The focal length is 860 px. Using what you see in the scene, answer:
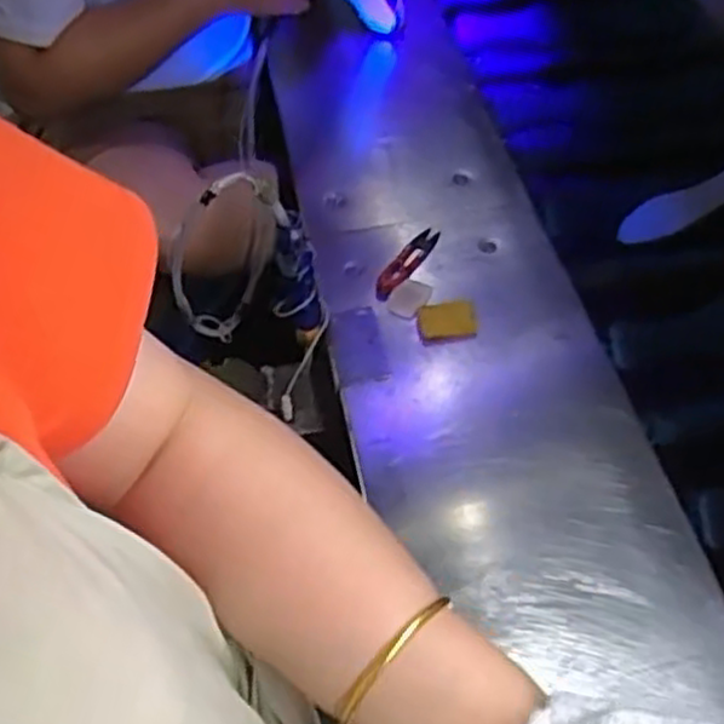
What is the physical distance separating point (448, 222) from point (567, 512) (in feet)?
1.123

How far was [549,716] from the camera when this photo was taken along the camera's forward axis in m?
0.288

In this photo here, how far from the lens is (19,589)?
0.197 metres

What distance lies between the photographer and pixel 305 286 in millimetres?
766

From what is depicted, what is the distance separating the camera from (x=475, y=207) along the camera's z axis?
898mm

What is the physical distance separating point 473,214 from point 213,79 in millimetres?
465

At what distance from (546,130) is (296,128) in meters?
0.342

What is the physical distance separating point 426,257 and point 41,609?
2.236 ft

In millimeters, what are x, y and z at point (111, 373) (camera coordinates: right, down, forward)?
(-85, 4, 293)

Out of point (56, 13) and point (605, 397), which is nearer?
point (605, 397)

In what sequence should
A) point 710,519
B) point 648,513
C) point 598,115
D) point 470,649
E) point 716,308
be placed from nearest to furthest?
point 470,649 < point 648,513 < point 710,519 < point 716,308 < point 598,115

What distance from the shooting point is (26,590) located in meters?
0.198

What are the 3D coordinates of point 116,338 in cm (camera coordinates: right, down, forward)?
(-8.3, -0.8, 29.2)

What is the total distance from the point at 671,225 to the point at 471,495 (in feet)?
1.402

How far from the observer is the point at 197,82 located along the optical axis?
3.725 feet

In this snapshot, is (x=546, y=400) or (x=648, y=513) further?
(x=546, y=400)

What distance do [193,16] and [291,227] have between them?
17.75 inches

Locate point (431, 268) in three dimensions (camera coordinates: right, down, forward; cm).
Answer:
(6.9, -9.2, 84.1)

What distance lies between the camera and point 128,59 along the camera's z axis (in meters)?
1.066

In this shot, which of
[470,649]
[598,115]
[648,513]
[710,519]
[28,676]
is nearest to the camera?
[28,676]

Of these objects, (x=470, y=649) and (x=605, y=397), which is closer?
(x=470, y=649)

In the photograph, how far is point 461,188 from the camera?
917 mm

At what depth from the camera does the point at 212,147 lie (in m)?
1.203
